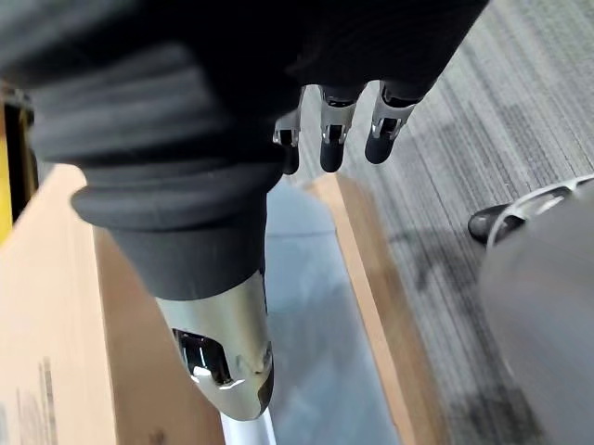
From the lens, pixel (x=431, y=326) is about 54.7 cm away.
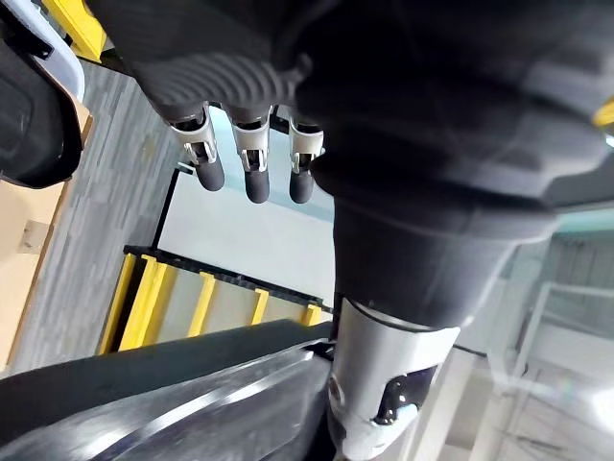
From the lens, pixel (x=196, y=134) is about 14.7 cm away.
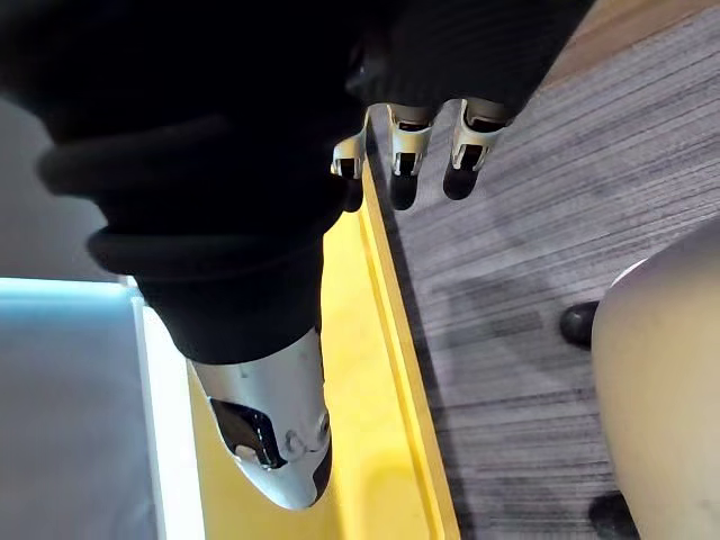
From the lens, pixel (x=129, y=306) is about 100.1 cm away.
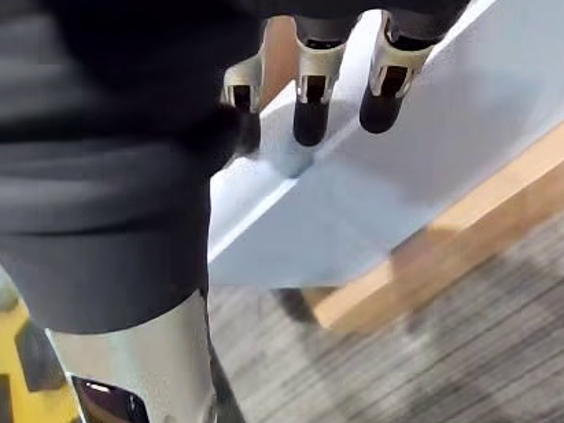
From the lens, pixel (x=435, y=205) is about 38.1 cm away.
